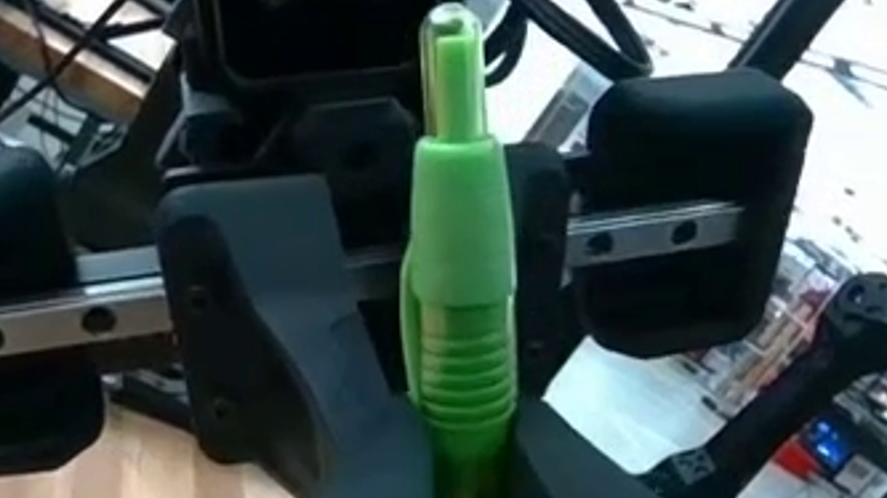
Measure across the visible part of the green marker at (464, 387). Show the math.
Real size ~ 1.2 cm
Opposite edges: (412, 388), (515, 387)
Size in pixels = sqrt((515 - 412)**2 + (388 - 387)**2) = 103 px
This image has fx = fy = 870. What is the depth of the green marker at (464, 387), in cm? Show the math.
Distance from the camera = focal length * real size / size in pixels = 870 * 1.2 / 103 = 10.1 cm
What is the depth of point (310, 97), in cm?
17.8
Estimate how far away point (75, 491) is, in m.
0.552
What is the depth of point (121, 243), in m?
0.584
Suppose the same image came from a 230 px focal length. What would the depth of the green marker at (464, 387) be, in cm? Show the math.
Distance from the camera = focal length * real size / size in pixels = 230 * 1.2 / 103 = 2.7 cm
